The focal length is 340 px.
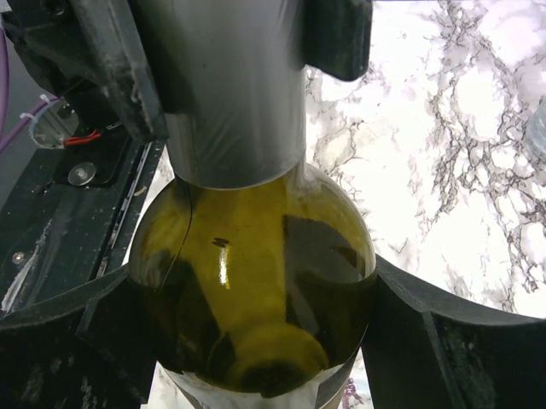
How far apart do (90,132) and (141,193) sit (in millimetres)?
113

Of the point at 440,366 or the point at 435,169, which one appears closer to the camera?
the point at 440,366

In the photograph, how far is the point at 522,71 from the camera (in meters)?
0.40

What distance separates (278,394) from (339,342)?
0.064 feet

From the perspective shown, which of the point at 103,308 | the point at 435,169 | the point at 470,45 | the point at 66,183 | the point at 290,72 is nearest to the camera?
the point at 290,72

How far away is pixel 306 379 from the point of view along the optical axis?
8.2 centimetres

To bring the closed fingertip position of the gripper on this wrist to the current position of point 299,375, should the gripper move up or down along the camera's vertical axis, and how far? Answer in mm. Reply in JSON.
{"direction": "down", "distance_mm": 21}

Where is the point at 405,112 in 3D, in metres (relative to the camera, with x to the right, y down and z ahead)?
(0.147, -0.106, 0.375)

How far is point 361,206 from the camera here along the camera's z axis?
12.55 inches

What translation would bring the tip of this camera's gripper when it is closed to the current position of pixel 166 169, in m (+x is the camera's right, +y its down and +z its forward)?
(-0.112, -0.060, 0.213)

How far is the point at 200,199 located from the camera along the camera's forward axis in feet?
0.24

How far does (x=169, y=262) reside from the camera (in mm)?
79

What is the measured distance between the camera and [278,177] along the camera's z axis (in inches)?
2.77

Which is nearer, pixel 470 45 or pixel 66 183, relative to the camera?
pixel 66 183

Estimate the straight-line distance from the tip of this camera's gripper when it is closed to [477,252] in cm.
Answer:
22.8

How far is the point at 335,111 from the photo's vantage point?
0.39 m

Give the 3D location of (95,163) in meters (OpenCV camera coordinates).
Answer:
(-0.201, -0.049, 0.369)

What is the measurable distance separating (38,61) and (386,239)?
1.135 feet

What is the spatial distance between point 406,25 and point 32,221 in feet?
1.70

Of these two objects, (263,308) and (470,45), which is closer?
(263,308)

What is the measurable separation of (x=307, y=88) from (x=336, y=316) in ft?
1.25

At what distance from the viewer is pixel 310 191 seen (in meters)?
0.08

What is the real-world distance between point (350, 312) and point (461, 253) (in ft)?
0.81

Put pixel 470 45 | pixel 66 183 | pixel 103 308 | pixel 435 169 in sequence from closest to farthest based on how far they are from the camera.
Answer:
1. pixel 103 308
2. pixel 435 169
3. pixel 66 183
4. pixel 470 45

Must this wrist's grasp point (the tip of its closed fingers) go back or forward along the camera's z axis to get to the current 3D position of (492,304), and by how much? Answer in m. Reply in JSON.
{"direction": "forward", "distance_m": 0.115}

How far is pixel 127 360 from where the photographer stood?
3.78 inches

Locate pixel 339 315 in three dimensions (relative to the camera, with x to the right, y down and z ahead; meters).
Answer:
(0.016, 0.027, 0.083)
